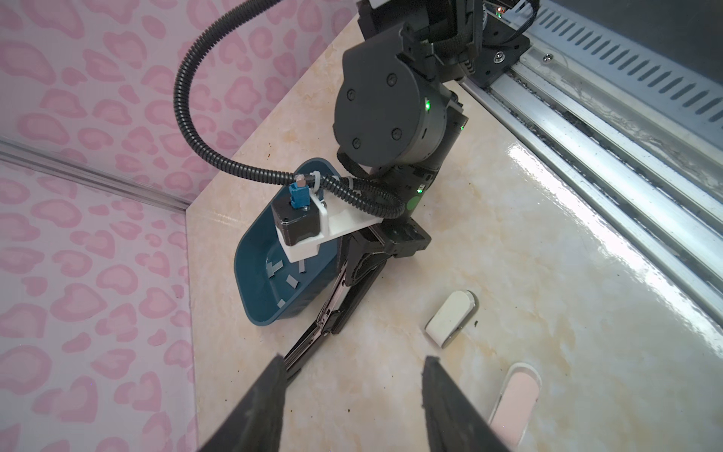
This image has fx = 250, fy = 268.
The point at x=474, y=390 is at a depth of twenty-seven centimetres.
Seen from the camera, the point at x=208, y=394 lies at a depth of fifty centimetres.
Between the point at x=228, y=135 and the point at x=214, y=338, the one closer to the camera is the point at x=214, y=338.
